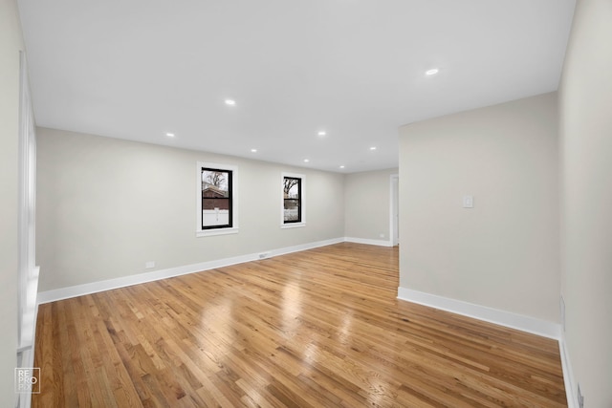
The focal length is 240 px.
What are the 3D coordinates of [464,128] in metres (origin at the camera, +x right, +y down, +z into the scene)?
(1.82, -0.87, 2.78)

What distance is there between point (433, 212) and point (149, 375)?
3.22 metres

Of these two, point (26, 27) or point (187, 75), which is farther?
point (187, 75)

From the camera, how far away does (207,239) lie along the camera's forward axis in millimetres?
4891

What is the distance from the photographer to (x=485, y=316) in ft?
8.71

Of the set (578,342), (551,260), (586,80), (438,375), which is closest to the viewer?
(586,80)

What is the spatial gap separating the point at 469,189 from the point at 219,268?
4448mm

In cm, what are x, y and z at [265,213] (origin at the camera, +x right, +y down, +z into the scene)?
(-100, 24, 596)

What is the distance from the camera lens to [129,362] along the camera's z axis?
6.52 feet

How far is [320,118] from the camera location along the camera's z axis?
303 cm

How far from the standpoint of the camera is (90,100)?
2.47 metres

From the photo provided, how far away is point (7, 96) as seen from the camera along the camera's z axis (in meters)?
1.02

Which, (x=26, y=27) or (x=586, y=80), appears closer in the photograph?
(x=586, y=80)

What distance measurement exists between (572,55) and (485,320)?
250cm

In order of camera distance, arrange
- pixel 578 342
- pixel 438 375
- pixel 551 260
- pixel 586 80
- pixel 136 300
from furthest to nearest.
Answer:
1. pixel 136 300
2. pixel 551 260
3. pixel 438 375
4. pixel 578 342
5. pixel 586 80

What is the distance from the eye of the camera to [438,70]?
1907mm

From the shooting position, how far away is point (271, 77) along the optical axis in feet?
6.67

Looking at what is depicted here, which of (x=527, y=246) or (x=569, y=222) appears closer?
(x=569, y=222)

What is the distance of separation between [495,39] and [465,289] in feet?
8.05

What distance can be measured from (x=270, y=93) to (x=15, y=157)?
177 centimetres

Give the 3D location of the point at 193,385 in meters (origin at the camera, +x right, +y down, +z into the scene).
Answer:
(-0.80, 1.30, 1.73)

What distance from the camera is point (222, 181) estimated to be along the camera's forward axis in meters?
5.29

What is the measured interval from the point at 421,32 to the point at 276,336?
269cm
